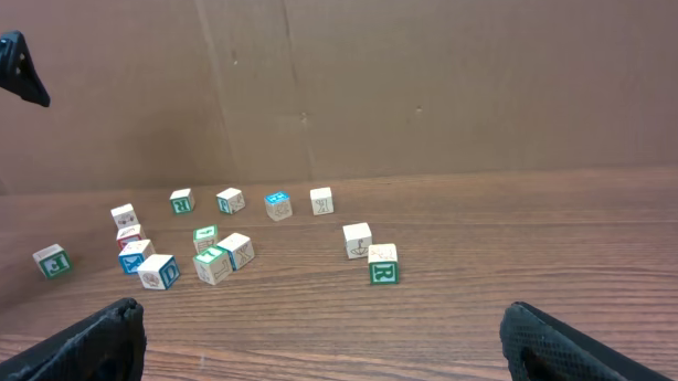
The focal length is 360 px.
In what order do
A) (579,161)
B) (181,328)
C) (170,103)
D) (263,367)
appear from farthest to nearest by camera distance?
(170,103), (579,161), (181,328), (263,367)

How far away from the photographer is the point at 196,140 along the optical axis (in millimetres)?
672

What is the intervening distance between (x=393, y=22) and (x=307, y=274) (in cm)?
38.5

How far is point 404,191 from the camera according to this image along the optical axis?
57.1 cm

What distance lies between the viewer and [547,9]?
49.6cm

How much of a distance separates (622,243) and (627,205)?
96mm

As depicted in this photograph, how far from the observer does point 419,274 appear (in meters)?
0.39

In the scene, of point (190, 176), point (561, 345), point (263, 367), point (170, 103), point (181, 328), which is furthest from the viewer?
point (190, 176)

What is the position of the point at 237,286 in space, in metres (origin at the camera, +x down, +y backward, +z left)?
(0.109, -0.406, 0.115)

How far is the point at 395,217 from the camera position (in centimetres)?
50.3

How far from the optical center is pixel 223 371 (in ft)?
1.00

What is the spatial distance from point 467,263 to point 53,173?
2.950 feet

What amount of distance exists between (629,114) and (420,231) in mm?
376

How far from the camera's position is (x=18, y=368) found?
0.199 feet

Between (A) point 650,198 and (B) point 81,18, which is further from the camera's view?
(B) point 81,18

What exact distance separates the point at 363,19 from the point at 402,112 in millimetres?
154

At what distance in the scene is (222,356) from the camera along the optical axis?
1.049 ft

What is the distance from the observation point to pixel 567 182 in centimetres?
53.4

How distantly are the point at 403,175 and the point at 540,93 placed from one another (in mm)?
243

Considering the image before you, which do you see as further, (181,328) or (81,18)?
(81,18)

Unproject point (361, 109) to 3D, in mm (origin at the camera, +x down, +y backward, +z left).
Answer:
(-134, -595, -37)

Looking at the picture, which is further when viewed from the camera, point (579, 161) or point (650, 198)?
point (579, 161)

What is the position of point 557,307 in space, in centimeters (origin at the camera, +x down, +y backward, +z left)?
(10.5, -32.5, -19.6)
